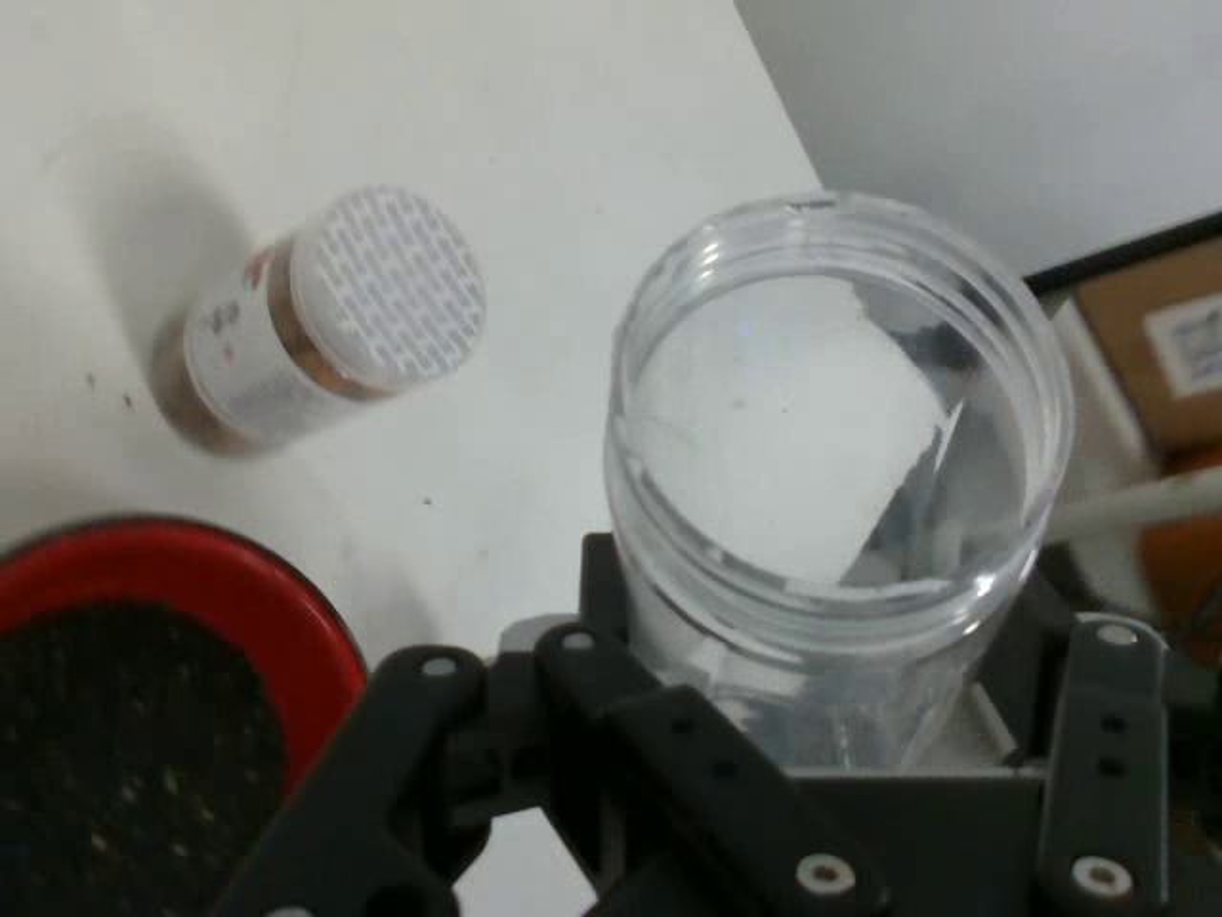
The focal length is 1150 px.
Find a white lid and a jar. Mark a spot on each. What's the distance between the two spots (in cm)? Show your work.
White lid: pixel (384, 276), depth ≈ 36.3 cm
Jar: pixel (354, 310), depth ≈ 35.1 cm
Offset in the image plane ≈ 1.4 cm
Depth offset = 36.3 - 35.1 = 1.2 cm
Straight-line distance = sqrt(offset in the image plane^2 + depth offset^2) = sqrt(1.4^2 + 1.2^2) = 1.8 cm
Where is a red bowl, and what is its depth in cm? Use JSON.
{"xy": [197, 568], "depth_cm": 37.2}
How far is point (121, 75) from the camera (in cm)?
44.1
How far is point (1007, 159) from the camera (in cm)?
101.6
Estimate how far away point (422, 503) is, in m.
0.498
